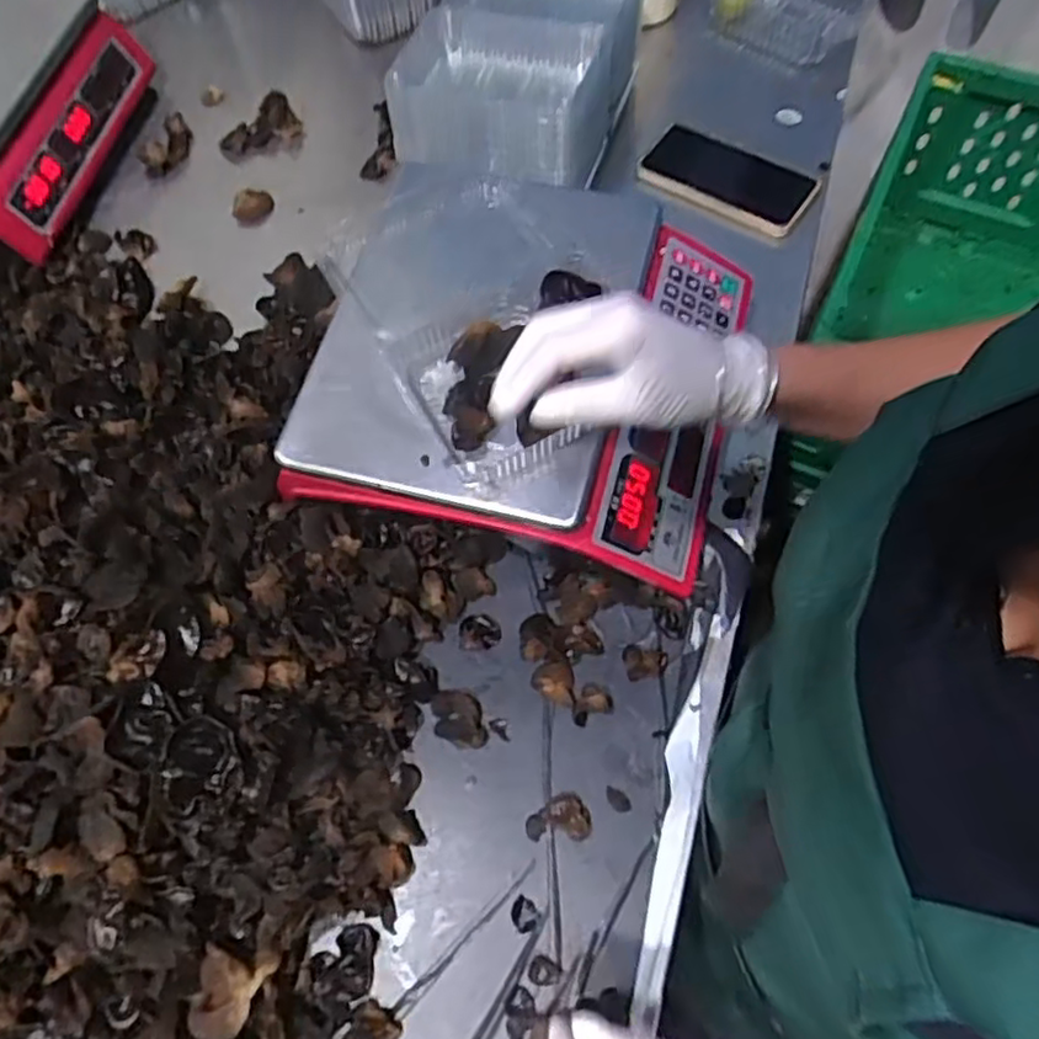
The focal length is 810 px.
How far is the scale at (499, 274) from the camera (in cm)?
62.1
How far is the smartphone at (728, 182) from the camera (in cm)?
78.3
